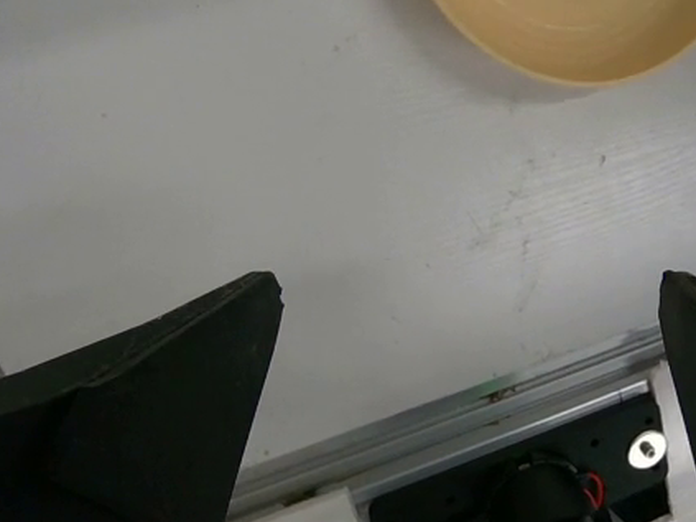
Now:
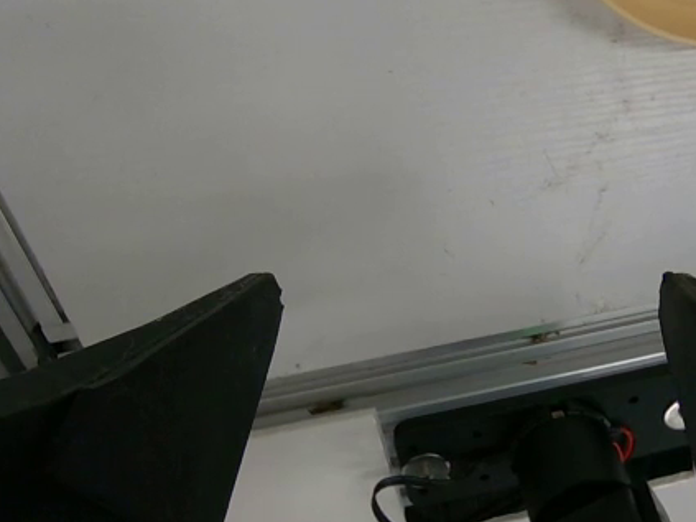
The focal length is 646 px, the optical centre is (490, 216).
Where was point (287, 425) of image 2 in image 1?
[261, 519]
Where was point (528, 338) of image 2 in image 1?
[486, 398]
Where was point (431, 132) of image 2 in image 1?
[364, 208]
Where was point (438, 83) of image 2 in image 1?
[364, 163]
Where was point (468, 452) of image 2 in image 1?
[444, 520]
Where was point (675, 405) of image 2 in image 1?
[637, 446]
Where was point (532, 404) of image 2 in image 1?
[498, 462]
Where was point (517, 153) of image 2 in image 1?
[443, 218]
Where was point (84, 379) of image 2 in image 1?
on the gripper
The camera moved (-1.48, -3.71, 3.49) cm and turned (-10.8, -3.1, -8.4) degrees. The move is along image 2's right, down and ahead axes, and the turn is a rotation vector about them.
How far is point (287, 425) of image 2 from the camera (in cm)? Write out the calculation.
Same point in image 1: (261, 519)
Lens distortion: small
With the camera's turn undone = (261, 519) rotated by (10.8, 3.1, 8.4) degrees = (282, 347)
Shift in y = 347 − 425 = -78 px
Pixels from centre = 347 − 216 = 131 px
Depth = (focal length × move down − pixels from centre × move ahead) / shift = (646 × (-3.71) − 131 × 3.49) / (-78) = (-2396.66 − 457.19) / (-78) = -2853.85 / (-78) = 36.6 cm
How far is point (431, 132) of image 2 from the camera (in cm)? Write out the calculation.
Same point in image 1: (364, 208)
Lens distortion: small
With the camera's turn undone = (364, 208) rotated by (10.8, 3.1, 8.4) degrees = (409, 69)
Shift in y = 69 − 132 = -63 px
Pixels from centre = 69 − 216 = -147 px
Depth = (focal length × move down − pixels from centre × move ahead) / shift = (646 × (-3.71) − (-147) × 3.49) / (-63) = (-2396.66 − (-513.03)) / (-63) = -1883.63 / (-63) = 29.9 cm
